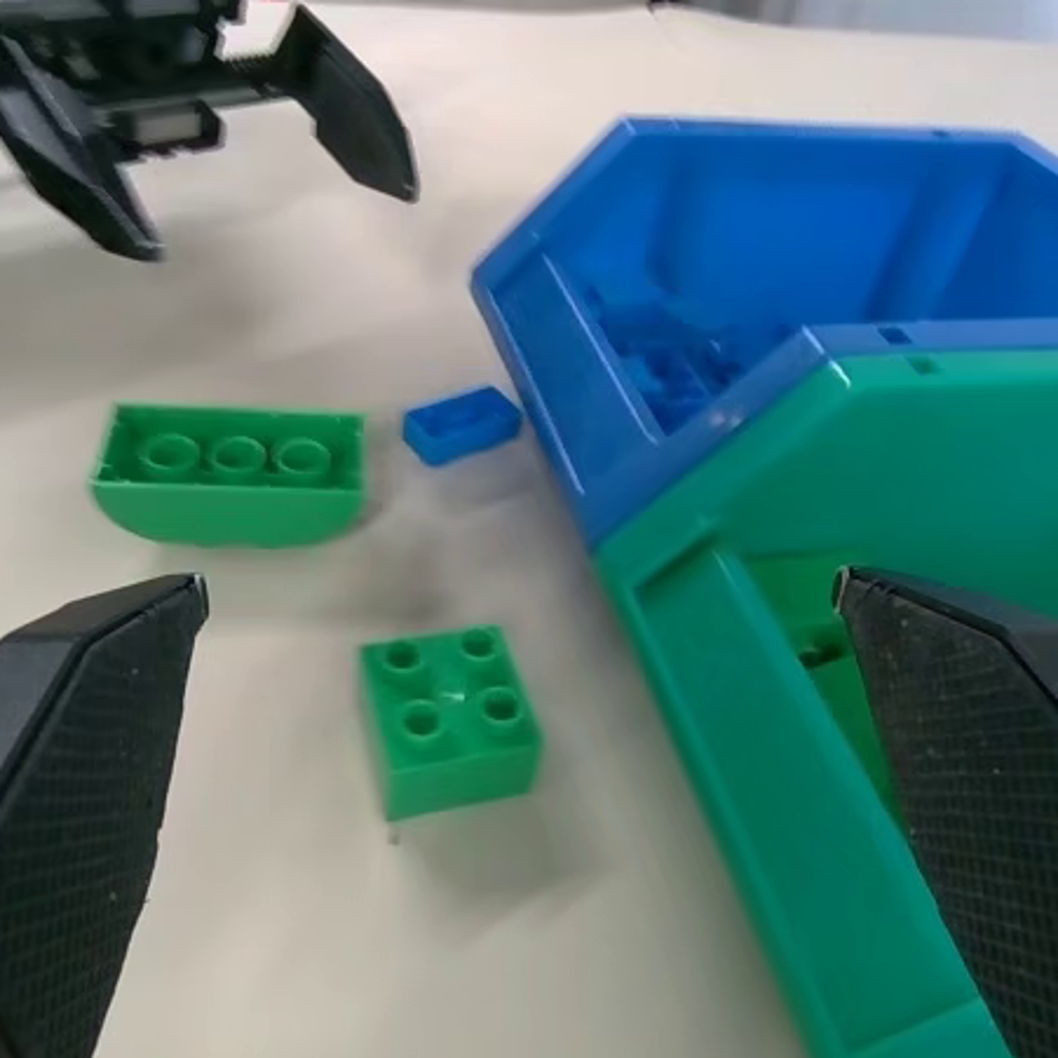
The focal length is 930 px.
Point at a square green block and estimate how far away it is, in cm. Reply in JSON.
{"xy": [451, 726], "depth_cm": 18.2}
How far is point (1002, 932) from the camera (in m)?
0.07
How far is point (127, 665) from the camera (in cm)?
7.9
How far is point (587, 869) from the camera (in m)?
0.18
